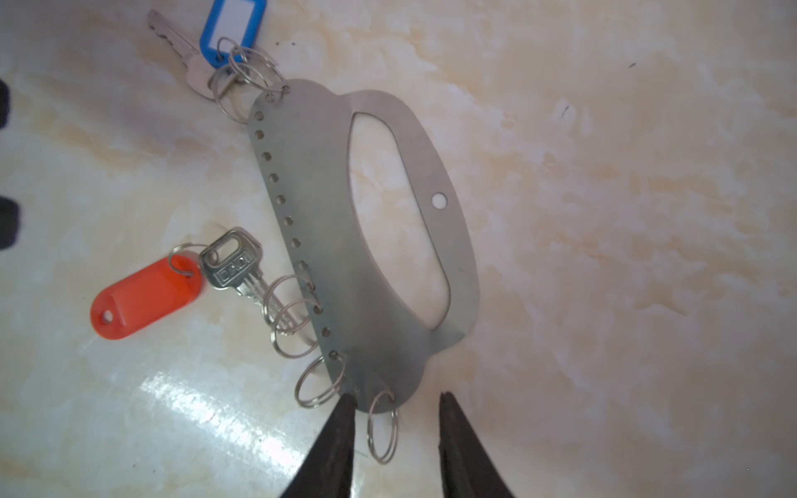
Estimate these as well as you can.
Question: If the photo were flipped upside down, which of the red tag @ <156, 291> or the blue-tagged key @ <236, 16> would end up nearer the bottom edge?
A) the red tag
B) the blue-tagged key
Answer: B

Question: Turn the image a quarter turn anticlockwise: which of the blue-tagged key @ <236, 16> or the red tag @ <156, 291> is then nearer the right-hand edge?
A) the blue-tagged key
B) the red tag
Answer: B

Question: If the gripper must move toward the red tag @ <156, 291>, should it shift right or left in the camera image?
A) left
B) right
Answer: A

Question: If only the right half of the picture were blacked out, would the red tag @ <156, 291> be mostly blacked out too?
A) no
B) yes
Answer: A

